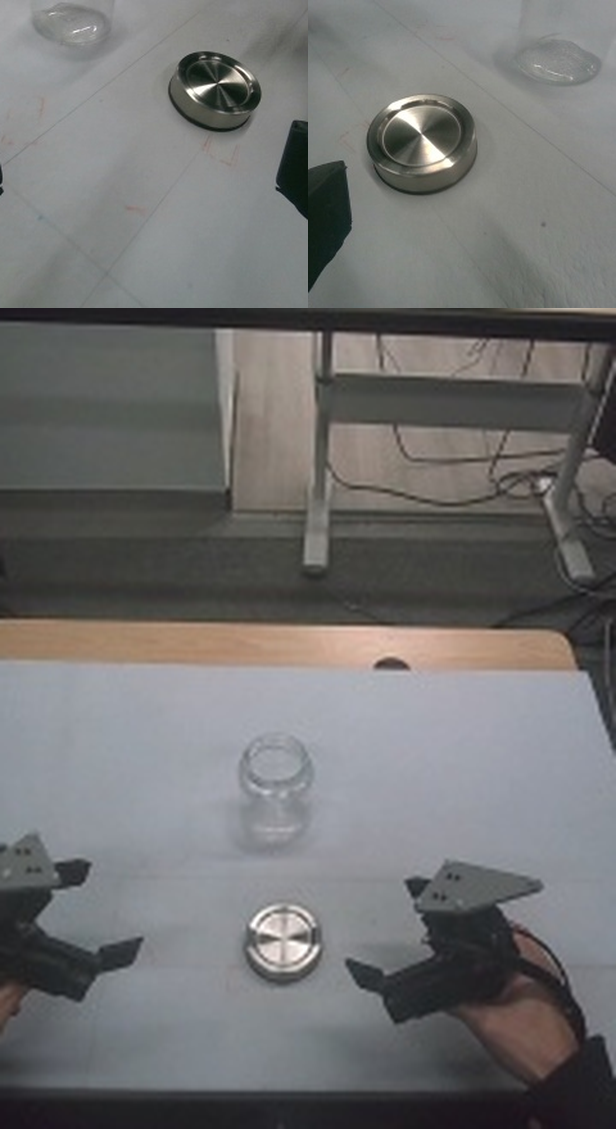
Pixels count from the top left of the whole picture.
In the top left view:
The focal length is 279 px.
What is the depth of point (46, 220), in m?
0.16
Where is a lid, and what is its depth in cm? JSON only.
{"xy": [215, 90], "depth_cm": 21.7}
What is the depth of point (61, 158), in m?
0.19
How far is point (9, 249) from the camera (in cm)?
15.0
